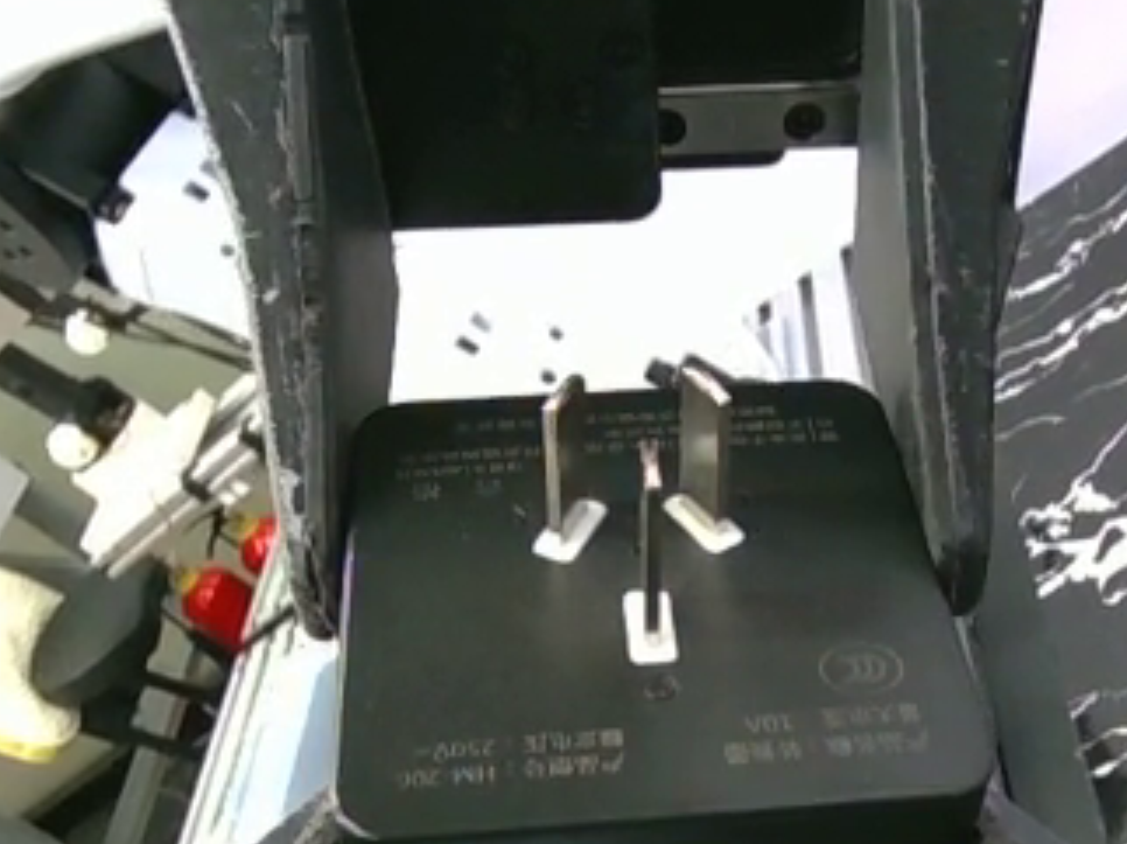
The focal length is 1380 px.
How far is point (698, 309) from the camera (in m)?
0.826
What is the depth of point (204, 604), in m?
2.751
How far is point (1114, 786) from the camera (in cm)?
46.0
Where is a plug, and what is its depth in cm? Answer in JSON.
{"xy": [666, 754], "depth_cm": 12.2}
